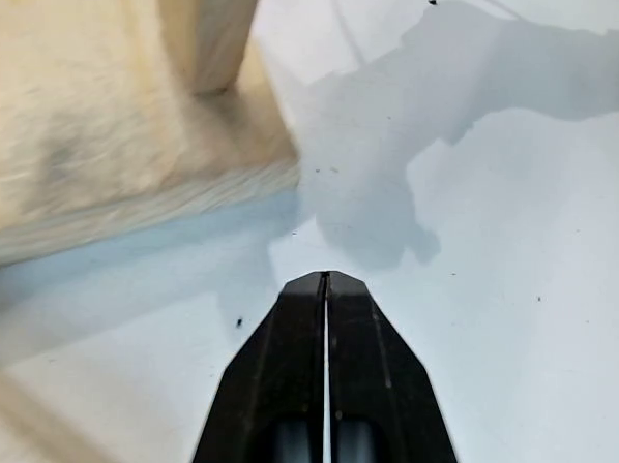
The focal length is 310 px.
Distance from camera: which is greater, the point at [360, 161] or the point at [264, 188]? The point at [360, 161].
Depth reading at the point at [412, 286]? ~0.140 m.
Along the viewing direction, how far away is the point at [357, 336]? ~0.064 m.
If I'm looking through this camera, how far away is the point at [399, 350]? ~0.061 m.
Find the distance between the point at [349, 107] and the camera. ~0.172 m.
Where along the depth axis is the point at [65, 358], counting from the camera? ~0.110 m.
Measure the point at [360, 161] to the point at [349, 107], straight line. ~0.033 m.
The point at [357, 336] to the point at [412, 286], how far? ~0.085 m.
